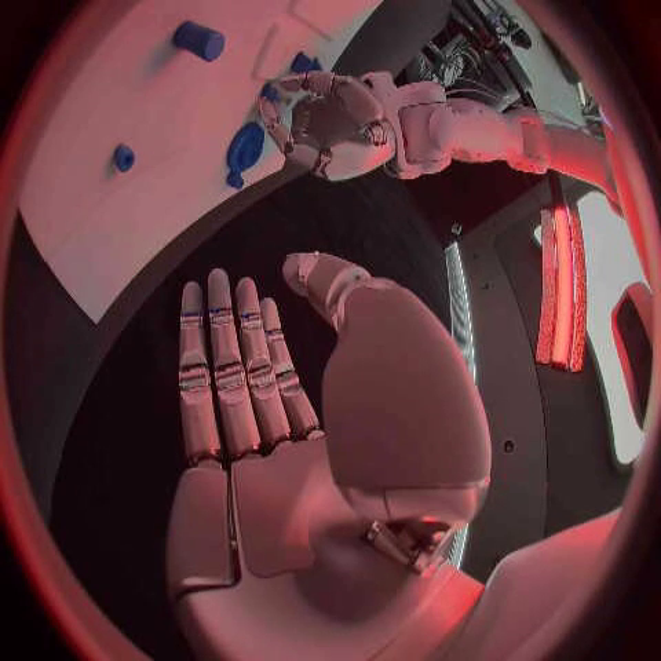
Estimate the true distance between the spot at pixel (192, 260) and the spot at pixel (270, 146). 8 inches
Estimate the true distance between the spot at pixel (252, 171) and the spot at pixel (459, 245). 126 inches
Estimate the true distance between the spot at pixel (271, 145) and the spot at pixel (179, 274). 9 inches
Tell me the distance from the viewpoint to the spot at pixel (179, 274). 9 inches
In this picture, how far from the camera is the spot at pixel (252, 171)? 10 inches
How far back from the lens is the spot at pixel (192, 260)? 10 inches
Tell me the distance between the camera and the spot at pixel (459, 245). 93 inches
